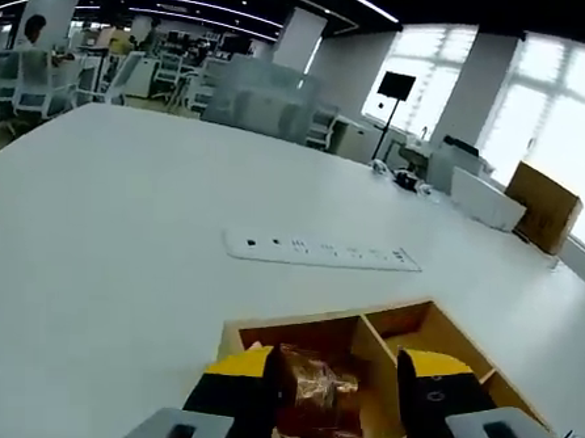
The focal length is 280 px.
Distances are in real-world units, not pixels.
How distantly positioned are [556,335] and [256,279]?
0.570 metres

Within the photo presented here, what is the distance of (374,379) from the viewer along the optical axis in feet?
0.537

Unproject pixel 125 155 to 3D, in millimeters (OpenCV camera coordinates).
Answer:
(-290, -106, 399)

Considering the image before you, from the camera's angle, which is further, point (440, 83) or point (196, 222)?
point (440, 83)

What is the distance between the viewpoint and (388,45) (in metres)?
3.644

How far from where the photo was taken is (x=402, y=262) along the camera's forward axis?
389 mm

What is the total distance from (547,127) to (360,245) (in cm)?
251.2

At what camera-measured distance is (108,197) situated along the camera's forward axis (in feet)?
0.938

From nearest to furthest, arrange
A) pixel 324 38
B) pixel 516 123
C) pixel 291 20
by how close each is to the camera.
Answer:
pixel 516 123 < pixel 291 20 < pixel 324 38

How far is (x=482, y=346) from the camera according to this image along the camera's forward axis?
0.253 meters

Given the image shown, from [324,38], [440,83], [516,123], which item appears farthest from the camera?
[324,38]

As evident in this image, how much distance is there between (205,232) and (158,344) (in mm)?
154

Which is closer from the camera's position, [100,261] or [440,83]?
[100,261]

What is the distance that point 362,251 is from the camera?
15.08 inches

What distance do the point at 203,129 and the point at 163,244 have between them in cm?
50.6

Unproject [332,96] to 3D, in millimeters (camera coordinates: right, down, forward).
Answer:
(724, -2411, 4990)

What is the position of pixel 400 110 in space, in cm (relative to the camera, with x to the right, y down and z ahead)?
(145.0, -151.1, 337.8)

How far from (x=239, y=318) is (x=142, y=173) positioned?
11.07 inches

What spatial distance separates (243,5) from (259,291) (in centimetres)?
675.9

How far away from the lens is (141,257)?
0.753ft

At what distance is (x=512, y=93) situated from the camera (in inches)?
72.84

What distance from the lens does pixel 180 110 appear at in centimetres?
268.8

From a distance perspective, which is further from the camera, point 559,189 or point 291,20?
point 291,20
